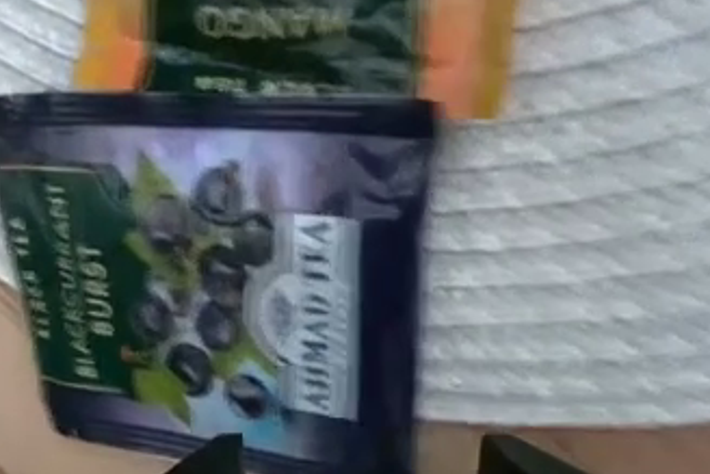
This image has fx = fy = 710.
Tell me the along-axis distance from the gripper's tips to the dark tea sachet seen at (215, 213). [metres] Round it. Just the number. 0.02
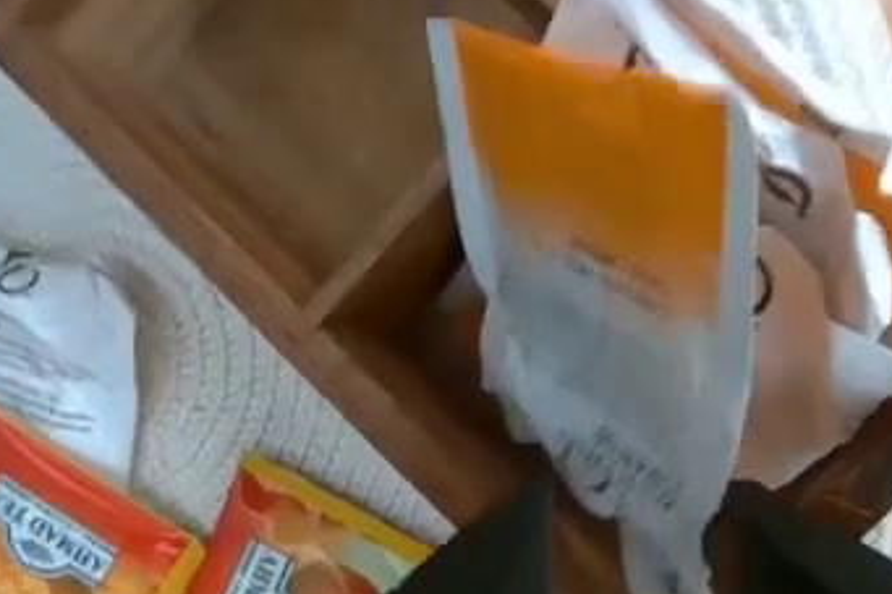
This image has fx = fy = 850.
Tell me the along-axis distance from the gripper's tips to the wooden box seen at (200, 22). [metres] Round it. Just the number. 0.10
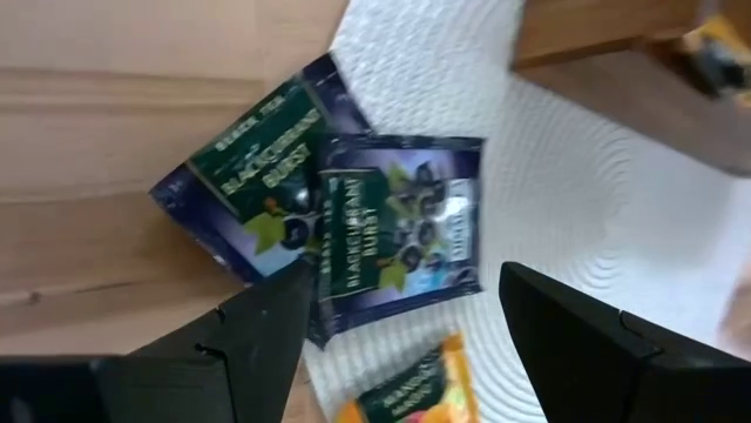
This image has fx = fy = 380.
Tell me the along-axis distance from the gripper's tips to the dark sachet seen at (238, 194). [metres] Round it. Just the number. 0.01
